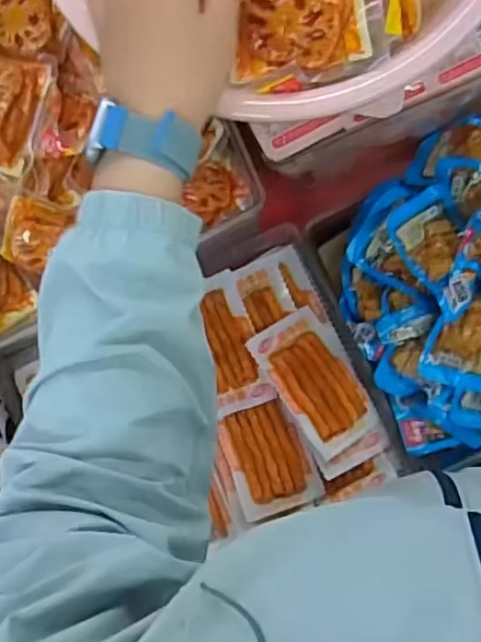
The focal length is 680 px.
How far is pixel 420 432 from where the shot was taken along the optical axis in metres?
0.565

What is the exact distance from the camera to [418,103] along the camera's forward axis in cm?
50.9

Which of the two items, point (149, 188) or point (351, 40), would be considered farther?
point (351, 40)

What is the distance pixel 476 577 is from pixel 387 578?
1.39 inches

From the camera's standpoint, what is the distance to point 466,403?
56.5 centimetres

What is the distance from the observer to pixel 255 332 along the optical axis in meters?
0.591

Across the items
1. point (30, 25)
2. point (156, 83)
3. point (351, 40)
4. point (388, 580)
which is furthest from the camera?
point (30, 25)

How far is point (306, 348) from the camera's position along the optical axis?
0.585 metres

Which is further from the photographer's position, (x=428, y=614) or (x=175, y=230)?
(x=175, y=230)

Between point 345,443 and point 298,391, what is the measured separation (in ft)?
0.194

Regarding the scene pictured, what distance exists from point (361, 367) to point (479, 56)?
26.4cm

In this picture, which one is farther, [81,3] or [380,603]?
[81,3]

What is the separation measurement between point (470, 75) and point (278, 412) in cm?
30.8

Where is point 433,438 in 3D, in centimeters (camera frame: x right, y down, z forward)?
(16.2, 9.9, 56.8)

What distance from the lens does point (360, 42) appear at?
1.366 feet

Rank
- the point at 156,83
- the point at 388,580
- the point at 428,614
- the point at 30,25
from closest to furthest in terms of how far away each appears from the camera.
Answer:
the point at 428,614, the point at 388,580, the point at 156,83, the point at 30,25

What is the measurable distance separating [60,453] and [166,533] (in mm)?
70

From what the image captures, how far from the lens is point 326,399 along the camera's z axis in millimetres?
572

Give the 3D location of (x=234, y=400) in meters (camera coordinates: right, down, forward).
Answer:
(-0.005, 0.069, 0.591)

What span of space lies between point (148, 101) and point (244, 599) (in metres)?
0.255

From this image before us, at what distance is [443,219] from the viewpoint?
21.69 inches

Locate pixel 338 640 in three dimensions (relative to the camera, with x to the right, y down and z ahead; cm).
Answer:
(3.6, 11.6, 24.7)

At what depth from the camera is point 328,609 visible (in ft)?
0.874
